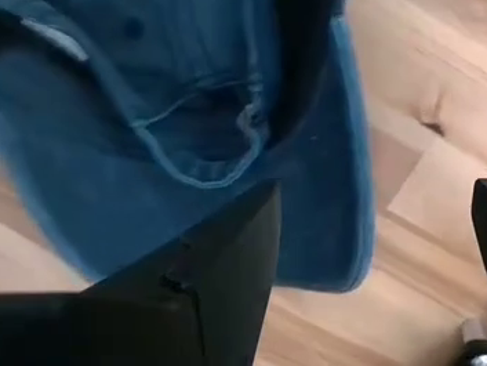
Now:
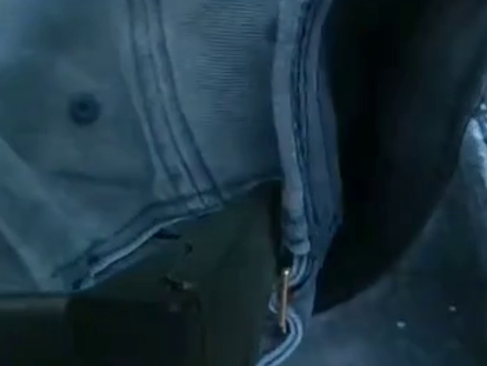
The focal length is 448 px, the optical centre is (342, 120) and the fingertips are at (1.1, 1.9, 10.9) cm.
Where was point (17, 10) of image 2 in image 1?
out of view
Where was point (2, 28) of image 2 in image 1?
out of view
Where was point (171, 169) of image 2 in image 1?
[189, 60]
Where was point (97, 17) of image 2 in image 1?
out of view
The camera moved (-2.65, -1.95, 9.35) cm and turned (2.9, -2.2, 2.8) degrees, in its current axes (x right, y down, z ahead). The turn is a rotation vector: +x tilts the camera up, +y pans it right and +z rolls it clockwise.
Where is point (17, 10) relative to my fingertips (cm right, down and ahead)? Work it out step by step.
In image 1: out of view, so can't triangulate
Depth ≈ 11.0 cm
Right of the camera = (x - centre x) * depth / focal length = (17 - 342) * 11.0 / 448 = -8.0 cm
Down from the camera = (y - centre y) * depth / focal length = (10 - 120) * 11.0 / 448 = -2.7 cm
From the fingertips = (right, down, depth) - fingertips = (-8.0, -2.7, 11.0) - (1.1, 1.9, 10.9) = (-9.1, -4.6, 0.1) cm
Would closing now pinch that exact spot? no
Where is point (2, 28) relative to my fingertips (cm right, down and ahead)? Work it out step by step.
In image 1: out of view, so can't triangulate
Depth ≈ 11.0 cm
Right of the camera ≈ -8.5 cm
Down from the camera ≈ -2.3 cm
From the fingertips = (right, down, depth) - fingertips = (-8.5, -2.3, 11.0) - (1.1, 1.9, 10.9) = (-9.6, -4.2, 0.1) cm
Would closing now pinch that exact spot? no
